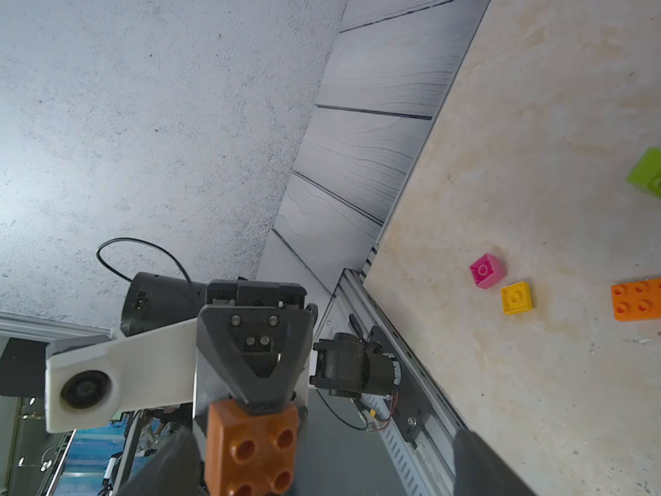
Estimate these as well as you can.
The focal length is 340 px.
**Question:** Sliding the lime green brick @ (657, 172) straight sideways out of the frame, which way is the shorter trip, left or right?
(A) left
(B) right
**Answer:** (B)

**Question:** Does `assert z(the yellow brick @ (517, 299)) <= z(the orange four-stud brick @ (247, 469))` pass, with z the distance along the camera's optical axis?
(A) yes
(B) no
**Answer:** (B)

**Question:** Should the gripper head left in the camera's view if it wants to get sideways closer to the yellow brick @ (517, 299)?
(A) yes
(B) no
**Answer:** (B)

**Question:** Suppose another picture is butted against this photo's right edge. Is the magenta brick @ (487, 269) nearer that shared border than the opposite edge?
(A) yes
(B) no
**Answer:** (A)

**Question:** Suppose the lens is sharp at the distance of the magenta brick @ (487, 269). Is the orange four-stud brick @ (247, 469) blurry from being behind the focus or in front of the focus?
(A) behind the focus
(B) in front of the focus
**Answer:** (B)

**Question:** If this photo were converted to a disparity image with closer points shown lighter, which would be darker, the magenta brick @ (487, 269) or the lime green brick @ (657, 172)?
(A) the magenta brick
(B) the lime green brick
**Answer:** (A)

